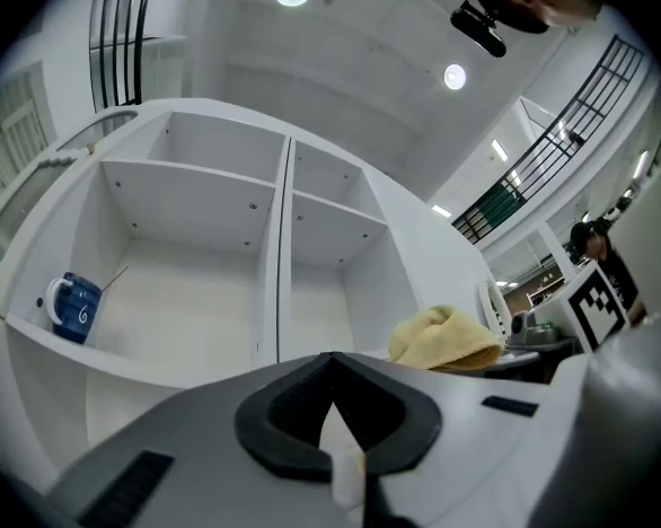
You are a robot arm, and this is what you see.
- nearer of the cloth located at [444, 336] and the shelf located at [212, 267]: the cloth
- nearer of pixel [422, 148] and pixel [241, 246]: pixel [241, 246]
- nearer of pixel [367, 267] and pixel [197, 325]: pixel [197, 325]
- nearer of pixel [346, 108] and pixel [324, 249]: pixel [324, 249]
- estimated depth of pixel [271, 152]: 19.4 inches
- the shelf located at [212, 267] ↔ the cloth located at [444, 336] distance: 19.3 inches
